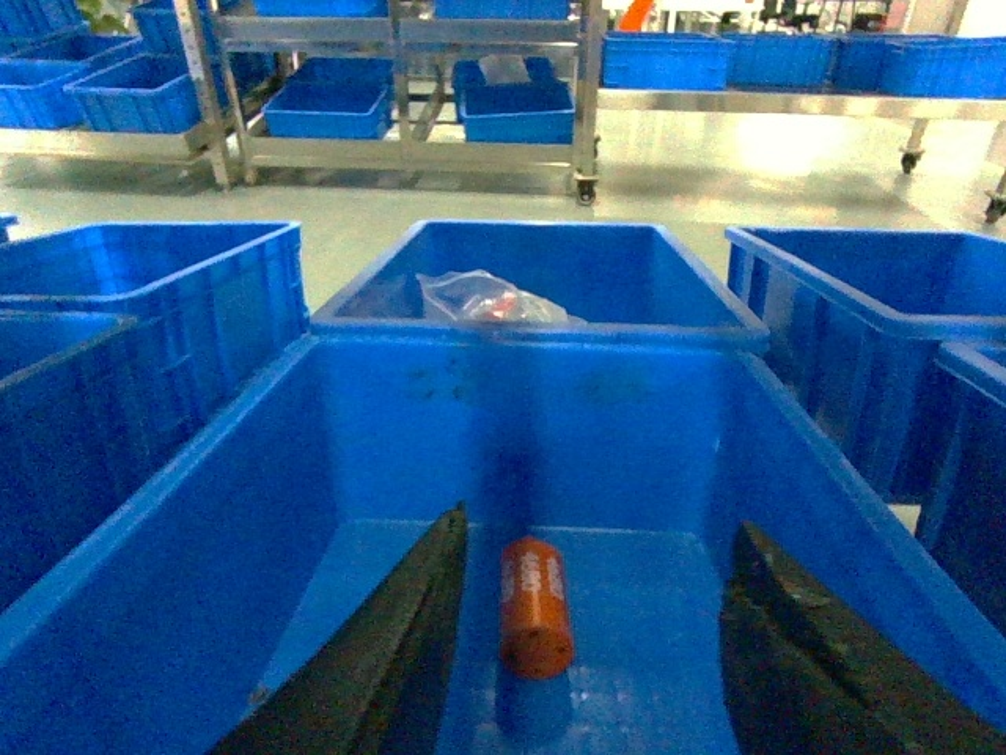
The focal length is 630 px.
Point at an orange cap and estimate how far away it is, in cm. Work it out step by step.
Position in the image: (536, 648)
Edges: (536, 540), (536, 678)
Size in the image = 678 - 540 = 138 px
Actual size ≈ 8.6 cm
Distance from the camera = focal length * actual size / size in the image = 630 * 8.6 / 138 = 39.3 cm
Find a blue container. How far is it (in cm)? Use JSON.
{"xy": [857, 305], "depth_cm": 51.4}
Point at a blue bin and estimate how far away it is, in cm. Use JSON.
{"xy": [571, 475], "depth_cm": 48.5}
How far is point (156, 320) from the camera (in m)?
0.565
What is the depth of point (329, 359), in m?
0.453
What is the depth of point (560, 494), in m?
0.491
